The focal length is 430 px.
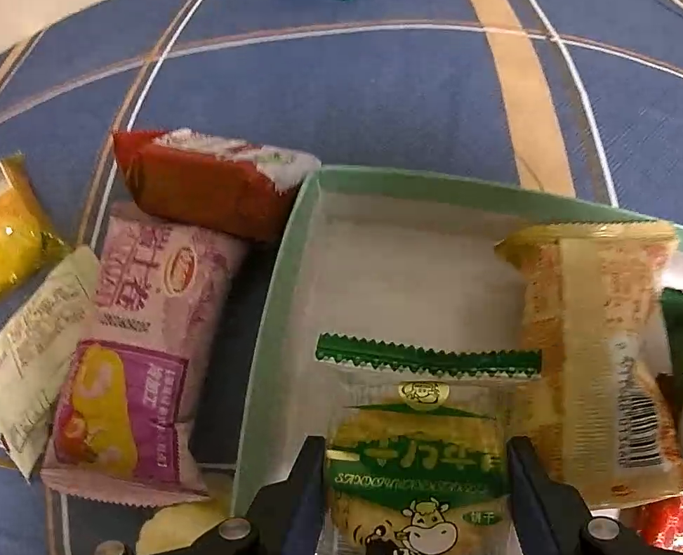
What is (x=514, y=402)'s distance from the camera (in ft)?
0.350

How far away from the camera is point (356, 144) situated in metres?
0.181

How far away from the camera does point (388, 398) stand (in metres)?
0.111

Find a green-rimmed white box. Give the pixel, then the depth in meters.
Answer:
(288, 249), 0.133 meters

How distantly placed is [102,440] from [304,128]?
0.149 metres

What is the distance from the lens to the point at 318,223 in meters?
0.151

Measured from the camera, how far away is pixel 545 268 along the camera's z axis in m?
0.117

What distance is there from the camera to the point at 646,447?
0.284ft

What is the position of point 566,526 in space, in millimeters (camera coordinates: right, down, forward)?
(43, 48, 65)

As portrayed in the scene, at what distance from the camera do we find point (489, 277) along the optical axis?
0.148 m

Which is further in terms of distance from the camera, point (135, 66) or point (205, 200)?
point (135, 66)

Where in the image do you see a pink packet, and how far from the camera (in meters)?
(142, 360), 0.116 meters

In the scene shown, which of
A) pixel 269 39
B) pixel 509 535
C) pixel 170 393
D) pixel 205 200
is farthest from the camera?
pixel 269 39

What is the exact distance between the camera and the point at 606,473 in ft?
0.289

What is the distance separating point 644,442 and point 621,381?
18mm

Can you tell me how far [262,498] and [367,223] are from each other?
0.333ft

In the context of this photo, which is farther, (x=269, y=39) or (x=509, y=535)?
(x=269, y=39)

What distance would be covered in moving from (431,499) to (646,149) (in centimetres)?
19.7

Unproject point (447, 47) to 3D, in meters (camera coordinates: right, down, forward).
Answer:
(0.052, -0.129, 0.209)

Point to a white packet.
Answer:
(34,354)

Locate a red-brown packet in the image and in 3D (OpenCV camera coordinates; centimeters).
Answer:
(204, 180), at (-4.6, -3.3, 13.7)

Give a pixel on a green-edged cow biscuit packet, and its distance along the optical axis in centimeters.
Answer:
(415, 473), 9.8 centimeters
